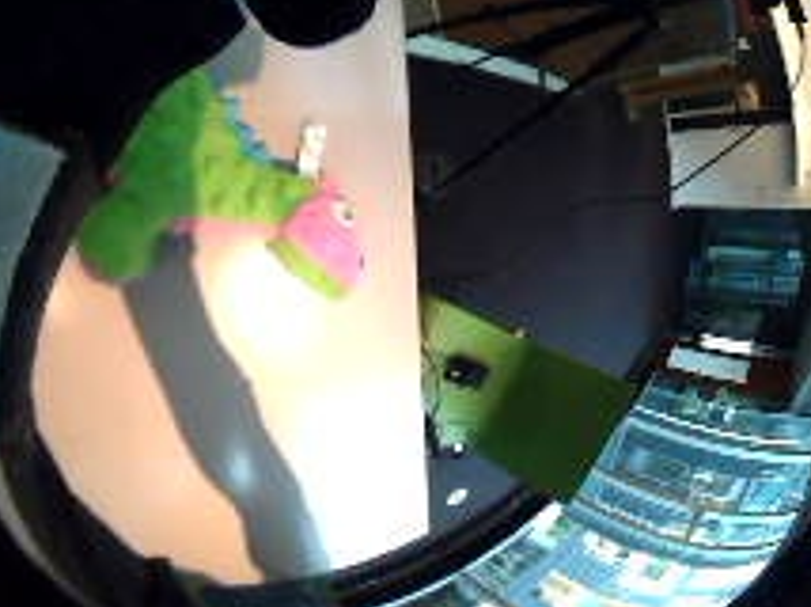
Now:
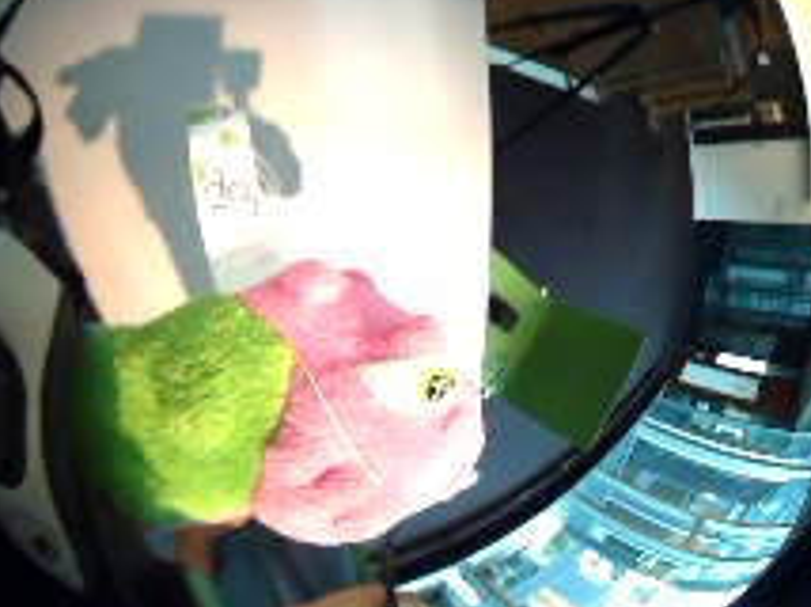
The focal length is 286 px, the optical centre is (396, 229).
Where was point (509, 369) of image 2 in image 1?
[479, 427]
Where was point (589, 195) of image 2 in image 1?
[565, 200]
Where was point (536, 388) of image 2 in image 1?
[507, 446]
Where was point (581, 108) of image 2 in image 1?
[555, 105]
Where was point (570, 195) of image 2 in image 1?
[545, 202]
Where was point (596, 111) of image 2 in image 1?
[571, 108]
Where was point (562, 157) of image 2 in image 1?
[536, 162]
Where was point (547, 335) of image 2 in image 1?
[521, 385]
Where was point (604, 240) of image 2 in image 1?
[582, 246]
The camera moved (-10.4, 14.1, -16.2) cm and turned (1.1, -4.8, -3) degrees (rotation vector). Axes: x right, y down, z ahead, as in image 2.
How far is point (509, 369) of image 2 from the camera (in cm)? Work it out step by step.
In image 1: (479, 427)
Lens distortion: too large to triangulate
Estimated depth ≈ 88.0 cm
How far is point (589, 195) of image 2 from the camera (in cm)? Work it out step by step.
In image 1: (565, 200)
Lens distortion: too large to triangulate
Estimated depth ≈ 176.3 cm
